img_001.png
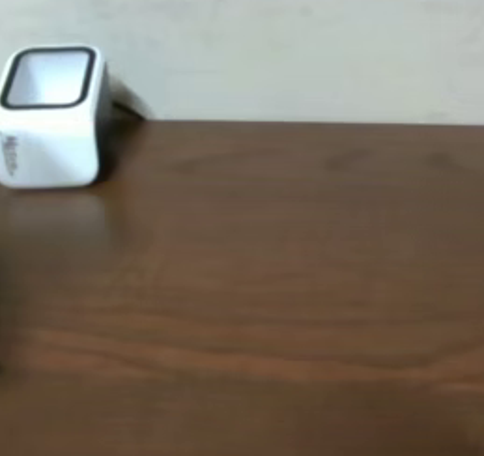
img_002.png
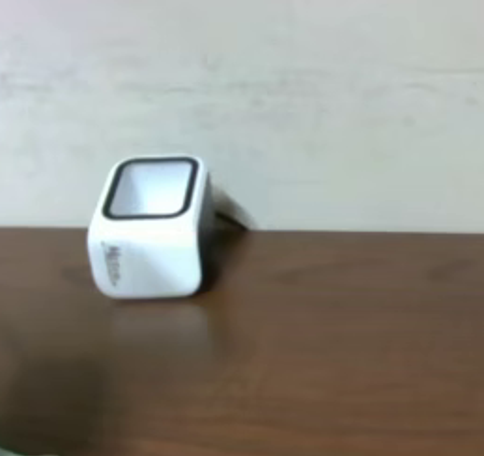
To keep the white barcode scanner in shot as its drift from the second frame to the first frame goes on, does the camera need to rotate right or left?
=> Left.
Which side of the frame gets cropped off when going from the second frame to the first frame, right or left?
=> Left.
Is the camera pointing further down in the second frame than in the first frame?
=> No.
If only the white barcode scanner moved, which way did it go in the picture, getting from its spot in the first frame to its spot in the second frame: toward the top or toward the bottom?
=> Toward the bottom.
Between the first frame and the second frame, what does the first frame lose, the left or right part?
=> Left.
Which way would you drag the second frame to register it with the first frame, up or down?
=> Up.
